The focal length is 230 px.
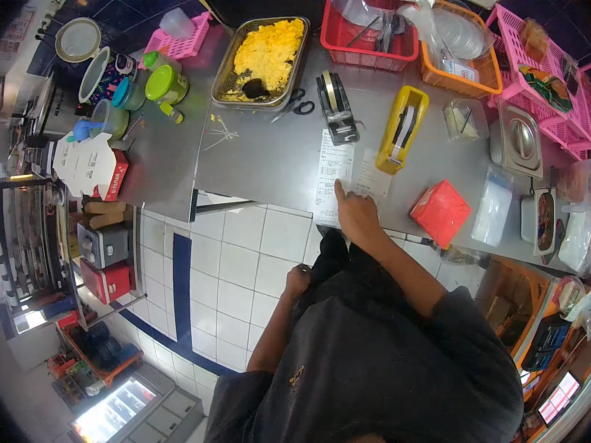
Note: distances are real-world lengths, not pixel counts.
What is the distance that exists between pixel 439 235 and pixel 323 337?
28.8 cm

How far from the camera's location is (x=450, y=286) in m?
1.236

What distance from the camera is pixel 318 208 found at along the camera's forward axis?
1.761 feet

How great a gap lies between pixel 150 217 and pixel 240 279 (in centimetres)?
100.0

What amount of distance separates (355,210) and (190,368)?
7.981ft

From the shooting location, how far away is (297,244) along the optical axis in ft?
4.734

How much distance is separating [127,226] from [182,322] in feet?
3.303

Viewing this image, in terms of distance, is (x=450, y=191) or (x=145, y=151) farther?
(x=145, y=151)

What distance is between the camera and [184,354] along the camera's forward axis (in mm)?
1854

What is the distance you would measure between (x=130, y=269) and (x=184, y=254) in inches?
26.32

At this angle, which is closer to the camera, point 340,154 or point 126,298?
point 340,154

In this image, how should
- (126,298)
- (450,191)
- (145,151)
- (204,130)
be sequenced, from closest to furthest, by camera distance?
(450,191)
(204,130)
(145,151)
(126,298)

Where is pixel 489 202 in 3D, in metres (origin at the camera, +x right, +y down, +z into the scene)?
(0.488, -0.049, 0.416)

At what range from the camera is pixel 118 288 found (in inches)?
60.46

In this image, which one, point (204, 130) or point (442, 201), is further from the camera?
point (204, 130)

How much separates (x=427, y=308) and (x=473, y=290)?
1.322m

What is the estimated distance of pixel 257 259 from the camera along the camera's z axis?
1.507 metres

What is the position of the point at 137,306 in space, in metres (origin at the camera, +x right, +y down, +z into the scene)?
(-1.723, 0.929, 1.911)

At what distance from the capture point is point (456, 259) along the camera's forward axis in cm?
87.9

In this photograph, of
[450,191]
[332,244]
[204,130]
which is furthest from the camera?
[332,244]

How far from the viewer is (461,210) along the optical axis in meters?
0.363

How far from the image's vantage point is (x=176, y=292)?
1.744m

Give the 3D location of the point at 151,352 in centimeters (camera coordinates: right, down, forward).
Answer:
(-175.7, 158.3, 201.1)
